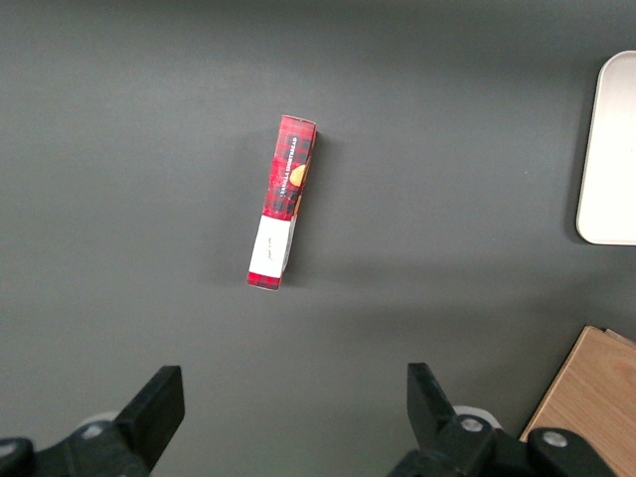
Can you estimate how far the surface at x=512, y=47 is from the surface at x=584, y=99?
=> ~12.7 cm.
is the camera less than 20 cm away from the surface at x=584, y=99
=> No.
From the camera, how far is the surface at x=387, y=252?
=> ~56.0 cm.
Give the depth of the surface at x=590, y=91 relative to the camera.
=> ~52.6 cm.
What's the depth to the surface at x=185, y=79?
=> ~51.0 cm.
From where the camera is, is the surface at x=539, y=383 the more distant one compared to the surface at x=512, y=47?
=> Yes.
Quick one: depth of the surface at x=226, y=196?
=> ~53.9 cm.
